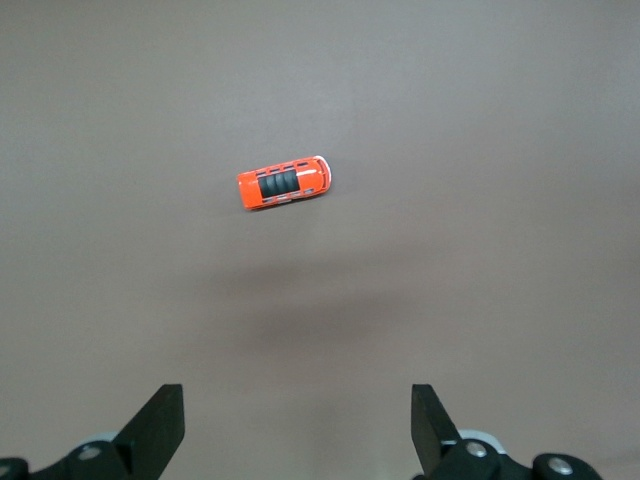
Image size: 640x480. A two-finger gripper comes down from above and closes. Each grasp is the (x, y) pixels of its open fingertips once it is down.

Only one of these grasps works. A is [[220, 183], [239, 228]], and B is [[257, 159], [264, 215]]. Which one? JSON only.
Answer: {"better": "B", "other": "misses"}

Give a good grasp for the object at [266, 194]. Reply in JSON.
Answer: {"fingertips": [[280, 156], [293, 207]]}

